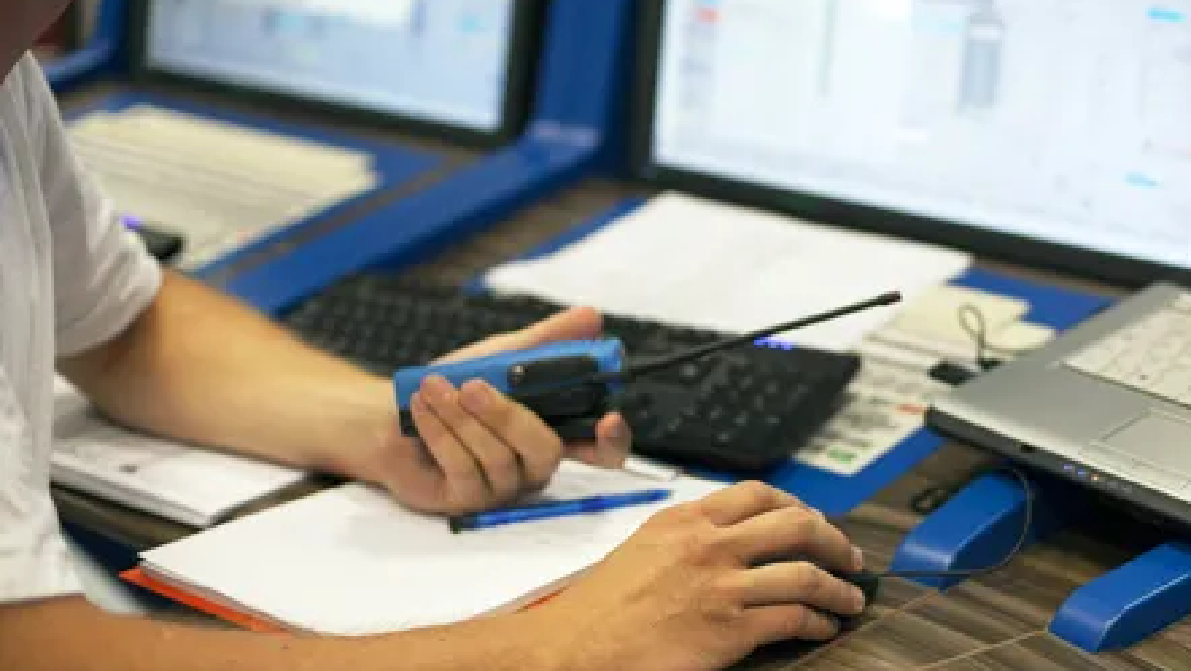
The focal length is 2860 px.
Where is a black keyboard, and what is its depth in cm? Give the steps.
Position in the image: (653, 405)
Endpoints: (297, 308), (825, 416)
Apparent size = sqrt((825 - 297)**2 + (416 - 308)**2) = 539 px
Physical size ~ 30.7 cm
Depth = focal length * physical size / apparent size = 2860 * 30.7 / 539 = 162.9 cm
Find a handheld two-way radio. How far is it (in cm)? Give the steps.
Position in the image: (583, 373)
Endpoints: (400, 405), (901, 297)
Apparent size = sqrt((901 - 400)**2 + (405 - 297)**2) = 513 px
Physical size ~ 27.0 cm
Depth = focal length * physical size / apparent size = 2860 * 27.0 / 513 = 150.5 cm
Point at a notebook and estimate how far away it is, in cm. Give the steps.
Position in the image: (397, 559)
Endpoints: (133, 580), (715, 489)
Apparent size = sqrt((715 - 133)**2 + (580 - 489)**2) = 589 px
Physical size ~ 30.2 cm
Depth = focal length * physical size / apparent size = 2860 * 30.2 / 589 = 146.6 cm
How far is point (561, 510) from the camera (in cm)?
151.4
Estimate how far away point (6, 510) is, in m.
1.291
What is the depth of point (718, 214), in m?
1.953
